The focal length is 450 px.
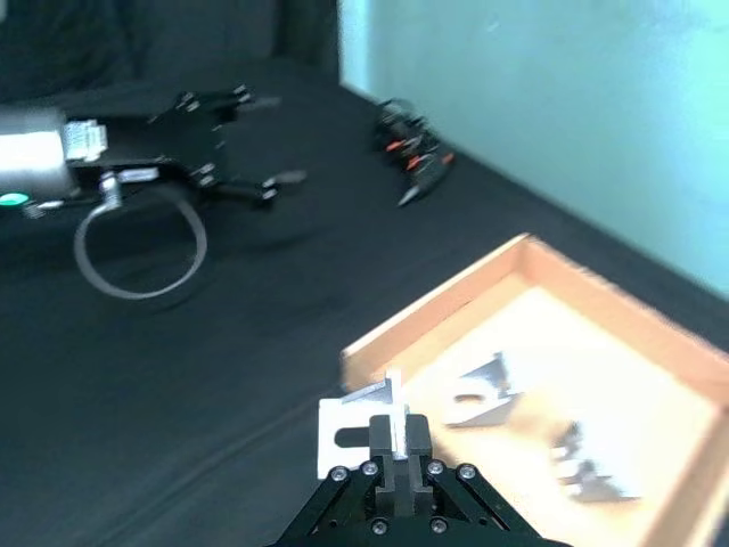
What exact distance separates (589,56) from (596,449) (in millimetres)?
631

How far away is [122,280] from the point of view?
1.202ft

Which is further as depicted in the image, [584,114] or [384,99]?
[384,99]

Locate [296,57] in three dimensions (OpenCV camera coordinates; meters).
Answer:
(-0.132, -0.428, 0.880)

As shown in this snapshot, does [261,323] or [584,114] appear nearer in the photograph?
[261,323]

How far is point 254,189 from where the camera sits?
0.31 meters

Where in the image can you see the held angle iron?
(361,417)

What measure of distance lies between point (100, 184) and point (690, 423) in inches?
16.95

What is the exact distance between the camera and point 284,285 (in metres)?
0.38

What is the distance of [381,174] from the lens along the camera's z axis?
51.5cm

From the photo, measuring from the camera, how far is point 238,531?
0.24 metres

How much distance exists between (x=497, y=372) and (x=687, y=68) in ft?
1.80

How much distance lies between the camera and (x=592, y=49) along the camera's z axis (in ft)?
2.16

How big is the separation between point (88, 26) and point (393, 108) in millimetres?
485

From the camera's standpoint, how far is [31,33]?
24.44 inches

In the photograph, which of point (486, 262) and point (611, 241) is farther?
point (611, 241)

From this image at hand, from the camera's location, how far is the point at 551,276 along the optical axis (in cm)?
37.9

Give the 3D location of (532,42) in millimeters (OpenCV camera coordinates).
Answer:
(276, -379, 728)
